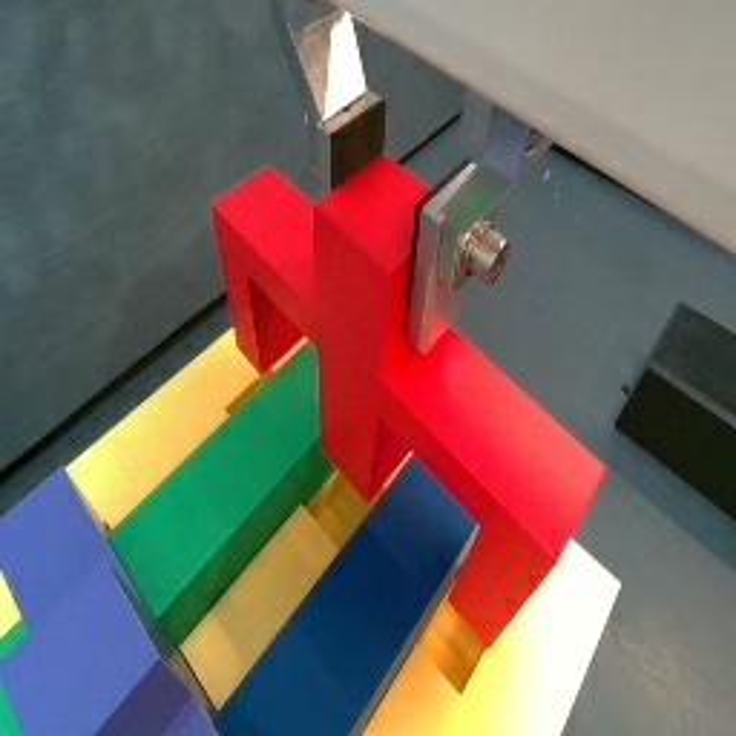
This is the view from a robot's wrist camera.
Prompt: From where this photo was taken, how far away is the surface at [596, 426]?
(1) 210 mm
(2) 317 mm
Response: (2)

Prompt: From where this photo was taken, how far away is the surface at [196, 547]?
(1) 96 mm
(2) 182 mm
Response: (2)

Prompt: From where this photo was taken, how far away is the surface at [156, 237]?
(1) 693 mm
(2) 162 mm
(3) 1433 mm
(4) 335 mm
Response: (4)

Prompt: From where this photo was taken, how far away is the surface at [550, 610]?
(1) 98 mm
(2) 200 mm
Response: (2)

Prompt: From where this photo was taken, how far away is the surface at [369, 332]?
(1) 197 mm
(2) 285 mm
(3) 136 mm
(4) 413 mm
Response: (3)

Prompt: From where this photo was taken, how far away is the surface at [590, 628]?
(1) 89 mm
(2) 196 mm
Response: (2)

